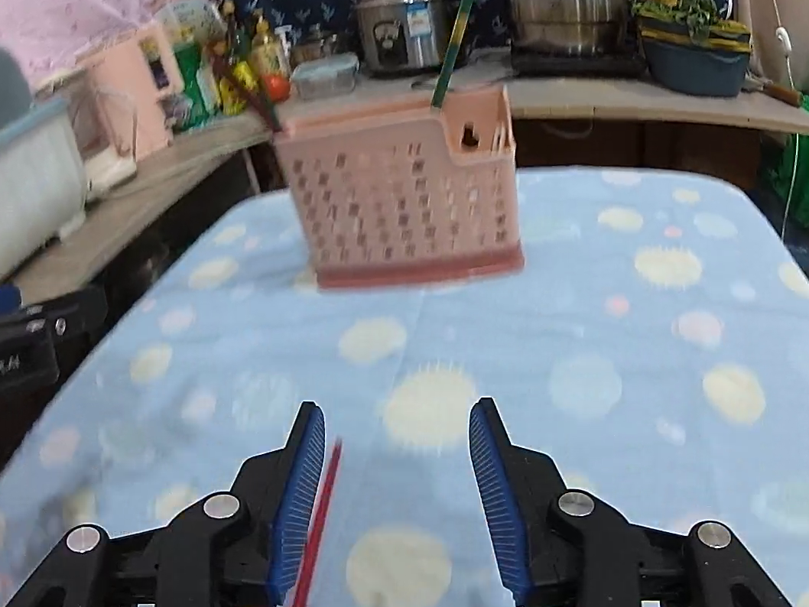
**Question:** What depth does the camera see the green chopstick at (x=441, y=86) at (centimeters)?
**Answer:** 35.1 cm

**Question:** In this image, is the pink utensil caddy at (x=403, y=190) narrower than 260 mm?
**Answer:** yes

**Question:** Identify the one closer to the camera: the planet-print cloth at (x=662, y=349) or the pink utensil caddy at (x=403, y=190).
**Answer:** the planet-print cloth

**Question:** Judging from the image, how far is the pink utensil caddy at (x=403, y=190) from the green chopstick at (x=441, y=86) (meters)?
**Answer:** 0.092 m

